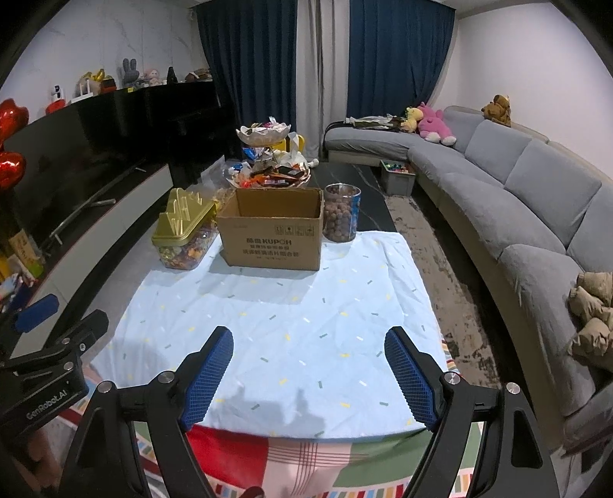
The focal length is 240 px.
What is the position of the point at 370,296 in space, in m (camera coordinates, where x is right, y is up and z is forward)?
(0.141, -0.104, 0.505)

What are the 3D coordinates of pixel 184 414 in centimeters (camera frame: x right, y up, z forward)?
(-4.1, -5.4, 5.7)

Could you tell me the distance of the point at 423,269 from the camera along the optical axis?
1.141 meters

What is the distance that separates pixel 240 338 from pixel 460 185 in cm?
127.0

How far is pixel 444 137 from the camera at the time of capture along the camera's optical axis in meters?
1.868

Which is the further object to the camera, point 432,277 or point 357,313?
point 432,277

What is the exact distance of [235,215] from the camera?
612 millimetres

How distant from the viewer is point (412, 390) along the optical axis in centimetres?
7.6

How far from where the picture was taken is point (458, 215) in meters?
1.084

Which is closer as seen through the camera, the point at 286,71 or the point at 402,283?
the point at 402,283

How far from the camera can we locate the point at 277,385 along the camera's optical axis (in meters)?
0.348

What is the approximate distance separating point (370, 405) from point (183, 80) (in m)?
3.060

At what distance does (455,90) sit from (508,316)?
285.1 centimetres

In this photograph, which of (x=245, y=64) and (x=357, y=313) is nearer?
(x=357, y=313)

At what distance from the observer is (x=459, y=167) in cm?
134.2

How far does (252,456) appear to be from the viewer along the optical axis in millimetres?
273

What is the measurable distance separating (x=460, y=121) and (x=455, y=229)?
61.30 inches
